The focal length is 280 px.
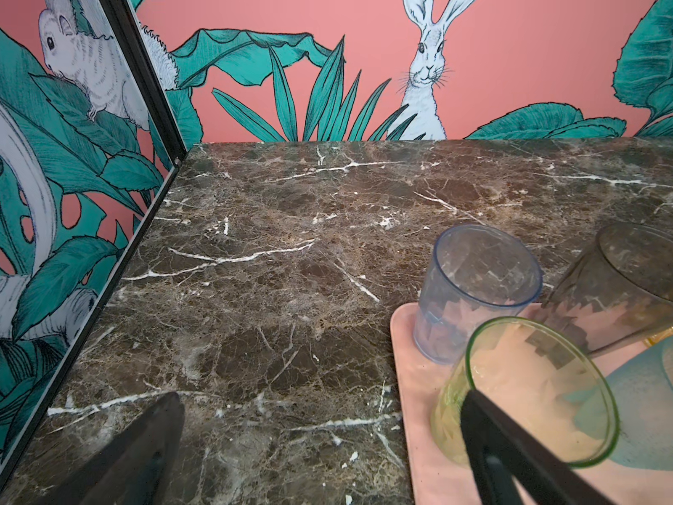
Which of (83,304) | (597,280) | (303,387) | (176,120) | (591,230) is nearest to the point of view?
(597,280)

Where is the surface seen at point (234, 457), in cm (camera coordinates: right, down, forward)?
(-9.9, 18.5, 27.5)

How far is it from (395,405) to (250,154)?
511mm

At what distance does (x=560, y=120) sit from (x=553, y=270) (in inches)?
15.58

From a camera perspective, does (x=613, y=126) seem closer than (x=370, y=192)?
No

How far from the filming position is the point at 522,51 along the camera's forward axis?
21.19 inches

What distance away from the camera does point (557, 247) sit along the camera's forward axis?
1.479 ft

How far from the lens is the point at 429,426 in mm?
295

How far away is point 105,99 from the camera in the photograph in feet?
1.429

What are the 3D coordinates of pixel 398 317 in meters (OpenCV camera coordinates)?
(0.074, 0.074, 0.356)

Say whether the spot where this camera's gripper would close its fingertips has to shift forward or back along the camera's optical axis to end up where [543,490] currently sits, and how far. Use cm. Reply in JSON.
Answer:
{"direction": "back", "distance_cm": 2.8}

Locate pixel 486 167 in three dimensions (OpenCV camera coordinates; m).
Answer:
(0.291, -0.156, 0.571)

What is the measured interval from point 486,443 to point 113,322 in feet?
1.402

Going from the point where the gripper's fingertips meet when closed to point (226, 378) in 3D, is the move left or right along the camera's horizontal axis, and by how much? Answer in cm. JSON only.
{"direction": "left", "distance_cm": 11.8}

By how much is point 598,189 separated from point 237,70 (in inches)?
27.33

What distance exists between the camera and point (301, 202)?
1.648 ft

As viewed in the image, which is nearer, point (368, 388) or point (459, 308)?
point (459, 308)

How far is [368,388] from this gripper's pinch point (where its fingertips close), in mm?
244

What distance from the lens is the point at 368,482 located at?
0.270m

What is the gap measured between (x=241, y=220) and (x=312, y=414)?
11.85 inches

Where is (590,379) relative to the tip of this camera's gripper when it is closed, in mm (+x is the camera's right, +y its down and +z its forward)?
(169, 28, 101)

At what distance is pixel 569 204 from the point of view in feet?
1.676

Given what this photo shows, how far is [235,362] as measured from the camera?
329 millimetres

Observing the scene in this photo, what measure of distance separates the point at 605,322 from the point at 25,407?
2.053ft

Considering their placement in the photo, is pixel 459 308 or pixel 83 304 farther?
pixel 83 304

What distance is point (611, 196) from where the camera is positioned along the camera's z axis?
1.722 feet

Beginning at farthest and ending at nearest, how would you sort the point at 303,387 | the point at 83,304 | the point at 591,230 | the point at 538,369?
the point at 591,230 > the point at 83,304 > the point at 303,387 > the point at 538,369
